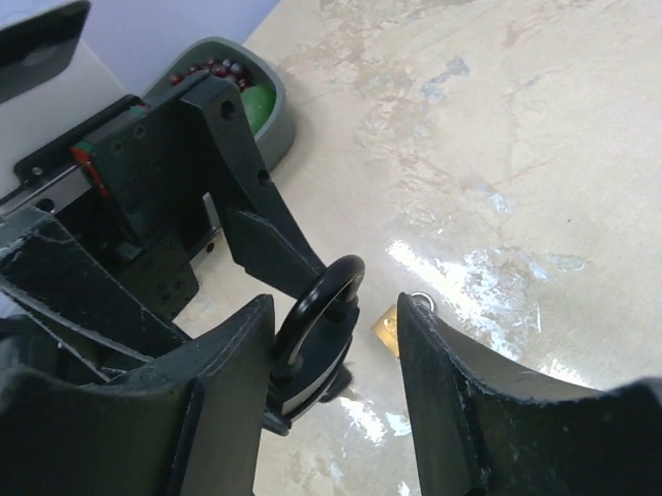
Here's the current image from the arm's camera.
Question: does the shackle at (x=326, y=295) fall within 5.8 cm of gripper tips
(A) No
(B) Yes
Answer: B

